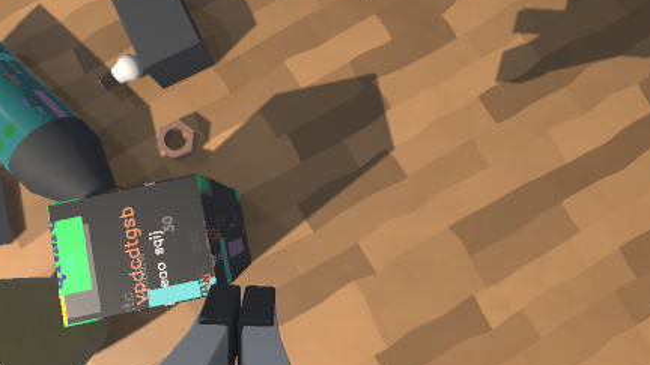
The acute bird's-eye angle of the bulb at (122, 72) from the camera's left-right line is 35°.
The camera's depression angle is 84°.
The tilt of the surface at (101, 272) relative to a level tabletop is 0°.
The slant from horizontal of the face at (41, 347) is 87°.
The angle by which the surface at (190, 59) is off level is 90°.
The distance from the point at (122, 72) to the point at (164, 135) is 0.057 m.
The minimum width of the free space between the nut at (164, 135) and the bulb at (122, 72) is 0.044 m.
